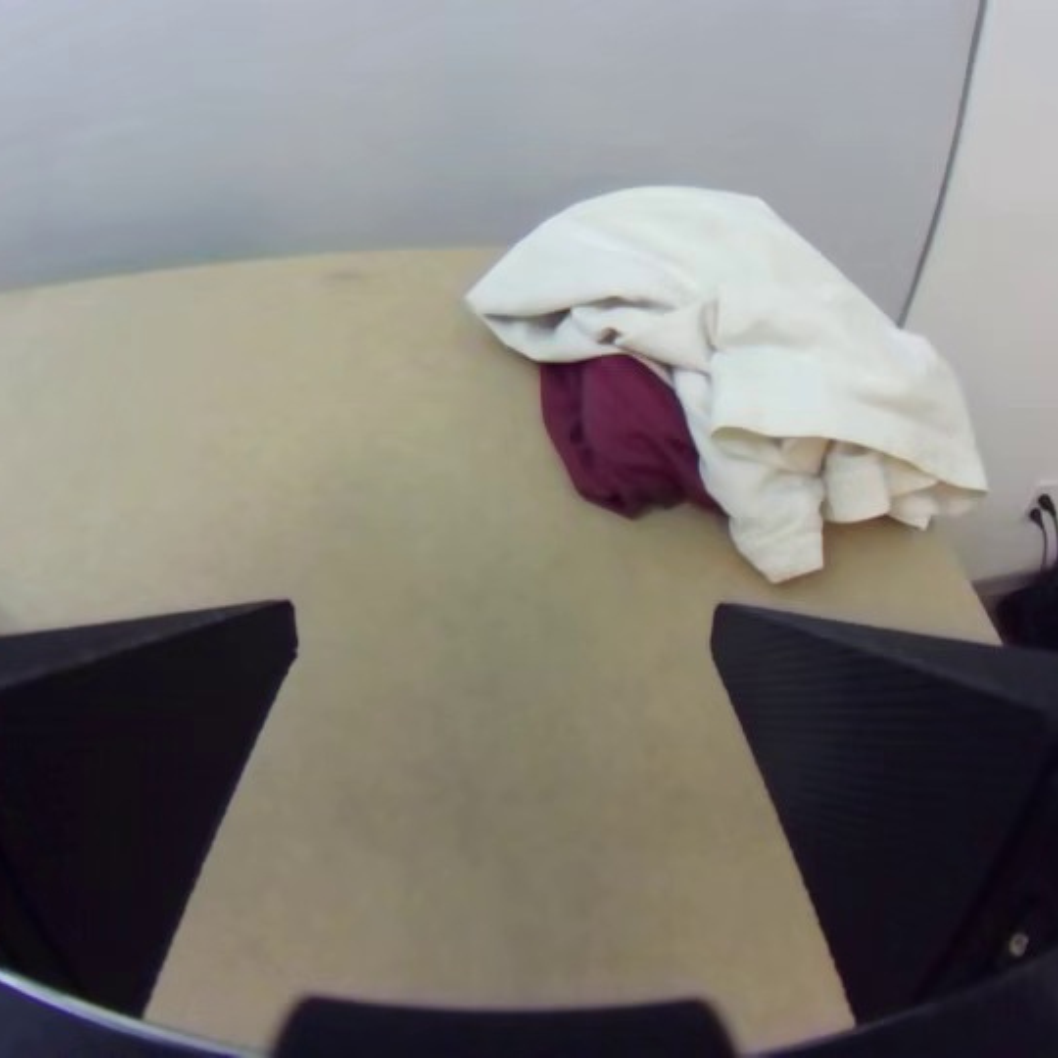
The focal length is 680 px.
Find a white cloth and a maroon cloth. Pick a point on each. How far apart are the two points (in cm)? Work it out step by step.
White cloth: pixel (667, 277), depth ≈ 31.7 cm
Maroon cloth: pixel (608, 402), depth ≈ 31.0 cm
Offset in the image plane ≈ 7.0 cm
Depth offset = 31.7 − 31.0 = 0.7 cm
Straight-line distance = √(offset in the image plane² + depth offset²) = √(7.0² + 0.7²) = 7.0 cm
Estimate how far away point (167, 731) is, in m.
0.067
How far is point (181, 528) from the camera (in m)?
0.282
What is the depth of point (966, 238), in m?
0.636
